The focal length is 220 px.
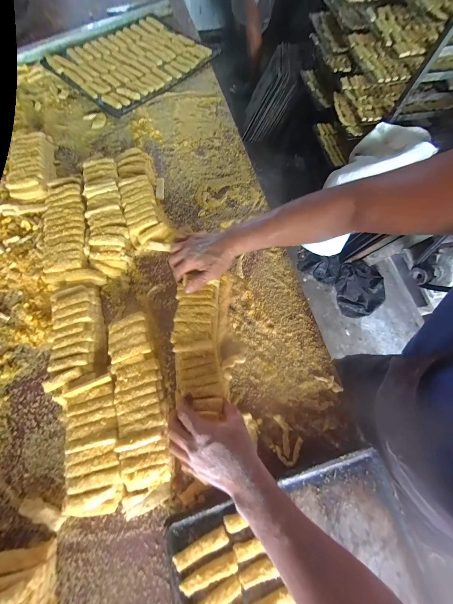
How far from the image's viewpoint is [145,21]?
791 millimetres

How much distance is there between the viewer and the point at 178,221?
0.530m

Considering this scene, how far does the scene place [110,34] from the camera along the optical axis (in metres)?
0.739

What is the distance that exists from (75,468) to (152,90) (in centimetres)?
94.7

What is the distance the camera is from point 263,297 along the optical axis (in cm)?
47.5

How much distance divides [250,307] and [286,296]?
0.273 feet

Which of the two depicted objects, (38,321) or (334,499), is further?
(38,321)

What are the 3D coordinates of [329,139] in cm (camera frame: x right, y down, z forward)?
(55.7, -87.6, 120.9)

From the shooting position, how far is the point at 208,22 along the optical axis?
6.071 feet

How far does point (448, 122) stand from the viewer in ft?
3.230

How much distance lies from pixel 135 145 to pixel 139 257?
350mm

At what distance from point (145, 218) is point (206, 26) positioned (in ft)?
8.331

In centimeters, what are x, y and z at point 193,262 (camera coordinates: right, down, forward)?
(-6.0, -7.4, 41.5)

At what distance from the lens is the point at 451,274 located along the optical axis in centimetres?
94.0

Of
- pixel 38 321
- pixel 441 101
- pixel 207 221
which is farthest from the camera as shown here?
pixel 441 101

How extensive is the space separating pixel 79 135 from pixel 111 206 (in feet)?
1.052

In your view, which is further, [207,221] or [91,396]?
[207,221]

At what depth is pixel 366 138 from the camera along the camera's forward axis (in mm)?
1016

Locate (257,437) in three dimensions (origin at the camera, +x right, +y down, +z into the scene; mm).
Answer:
(52, 230, 382)

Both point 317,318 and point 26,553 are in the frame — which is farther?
point 317,318

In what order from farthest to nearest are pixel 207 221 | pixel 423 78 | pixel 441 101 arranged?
pixel 441 101 > pixel 423 78 > pixel 207 221

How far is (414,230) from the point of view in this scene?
27.9cm

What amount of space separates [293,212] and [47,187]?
1.786ft
